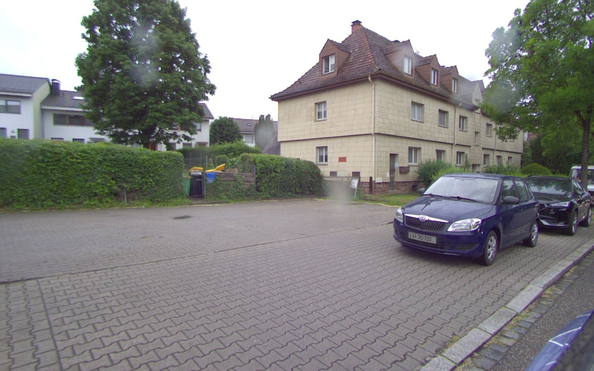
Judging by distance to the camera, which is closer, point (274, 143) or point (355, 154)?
point (355, 154)

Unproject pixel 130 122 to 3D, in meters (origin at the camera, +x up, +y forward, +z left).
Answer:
(5.59, 30.04, 15.23)

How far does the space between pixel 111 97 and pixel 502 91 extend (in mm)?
26111

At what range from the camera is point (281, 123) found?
22.9 m

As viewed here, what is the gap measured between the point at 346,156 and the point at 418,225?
44.6 ft

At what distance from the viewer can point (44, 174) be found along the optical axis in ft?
33.0

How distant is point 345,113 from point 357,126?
3.82 ft

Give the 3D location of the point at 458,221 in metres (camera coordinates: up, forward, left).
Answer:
(-0.55, 5.24, -2.55)

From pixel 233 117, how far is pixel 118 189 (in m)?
43.1

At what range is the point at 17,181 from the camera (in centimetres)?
958

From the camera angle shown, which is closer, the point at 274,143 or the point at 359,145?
the point at 359,145

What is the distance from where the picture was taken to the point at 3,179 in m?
9.35

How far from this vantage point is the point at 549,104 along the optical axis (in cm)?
1178

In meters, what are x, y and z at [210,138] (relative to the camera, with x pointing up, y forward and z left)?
(7.35, 52.83, 13.99)

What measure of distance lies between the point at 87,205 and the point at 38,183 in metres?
1.44

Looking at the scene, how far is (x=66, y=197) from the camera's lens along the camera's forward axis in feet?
34.2

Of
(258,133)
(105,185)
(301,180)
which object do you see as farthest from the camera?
(258,133)

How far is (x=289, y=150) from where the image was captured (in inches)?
890

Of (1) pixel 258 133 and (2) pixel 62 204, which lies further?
(1) pixel 258 133

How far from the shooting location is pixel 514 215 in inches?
230

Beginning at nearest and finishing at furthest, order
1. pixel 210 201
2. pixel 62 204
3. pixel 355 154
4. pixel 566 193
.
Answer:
1. pixel 566 193
2. pixel 62 204
3. pixel 210 201
4. pixel 355 154

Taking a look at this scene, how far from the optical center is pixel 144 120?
1035 inches

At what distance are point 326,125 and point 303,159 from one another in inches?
114
